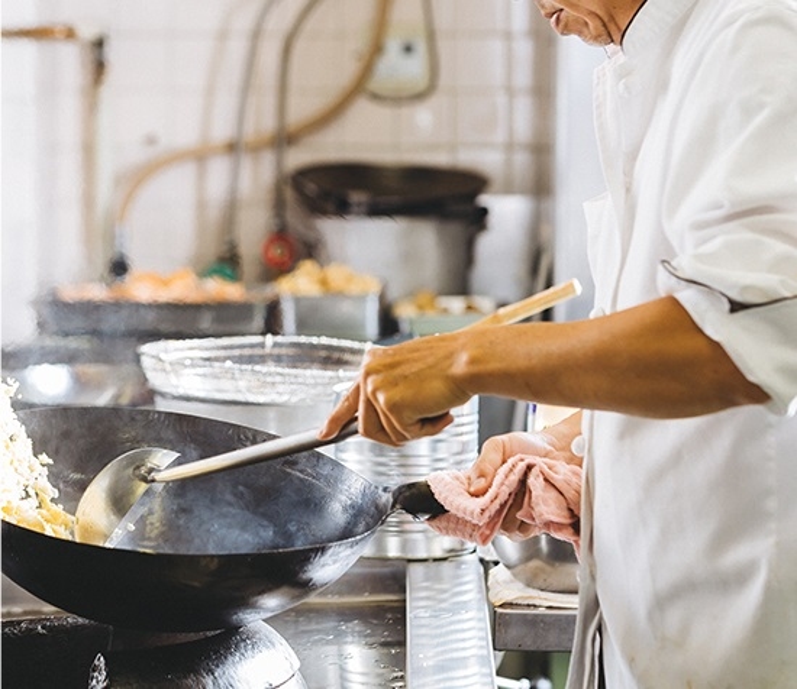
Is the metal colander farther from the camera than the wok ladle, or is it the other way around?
My answer is the metal colander.
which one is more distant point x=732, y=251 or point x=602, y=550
That's point x=602, y=550.
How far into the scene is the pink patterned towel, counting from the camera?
Estimated at 1.72m.
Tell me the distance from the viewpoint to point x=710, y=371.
Roughly 1.44m from the viewpoint.
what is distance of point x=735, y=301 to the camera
1.42m.
